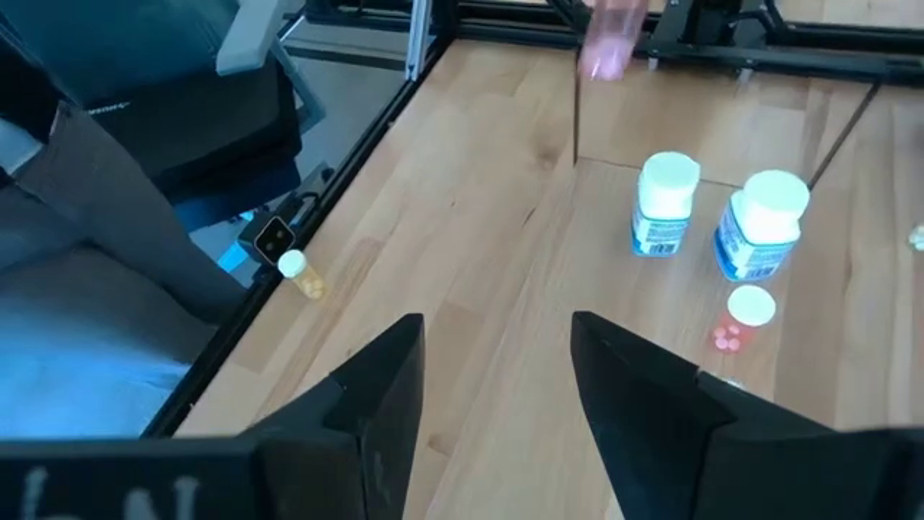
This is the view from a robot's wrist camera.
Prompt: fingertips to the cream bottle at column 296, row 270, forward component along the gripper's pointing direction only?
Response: 12.8 inches

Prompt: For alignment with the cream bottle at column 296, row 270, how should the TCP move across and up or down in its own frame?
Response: Left by 6.7 inches / down by 4.6 inches

